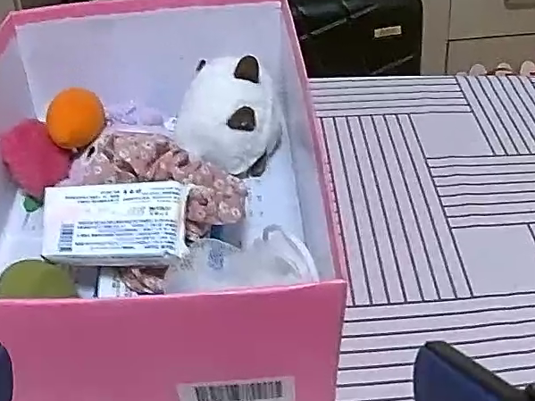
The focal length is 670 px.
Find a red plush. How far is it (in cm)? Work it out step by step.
Position in the image: (29, 152)
Endpoints: (10, 179), (50, 138)
Span in the image = √((50 − 10)² + (179 − 138)²) = 57 px
Physical span ≈ 3.9 cm
Depth = focal length × physical span / span in the image = 670 × 3.9 / 57 = 45.8 cm
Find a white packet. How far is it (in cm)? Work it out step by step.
Position in the image: (118, 222)
Endpoints: (119, 183), (119, 266)
Span in the image = 266 − 183 = 83 px
Physical span ≈ 4.5 cm
Depth = focal length × physical span / span in the image = 670 × 4.5 / 83 = 36.3 cm
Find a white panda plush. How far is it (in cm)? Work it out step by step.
Position in the image: (229, 112)
Endpoints: (186, 89), (281, 133)
Span in the image = √((281 − 186)² + (133 − 89)²) = 105 px
Physical span ≈ 7.1 cm
Depth = focal length × physical span / span in the image = 670 × 7.1 / 105 = 45.3 cm
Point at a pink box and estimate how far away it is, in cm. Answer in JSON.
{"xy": [109, 366], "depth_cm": 26.6}
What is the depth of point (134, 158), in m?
0.384
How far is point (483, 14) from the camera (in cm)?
126.9
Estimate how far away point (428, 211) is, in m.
0.424
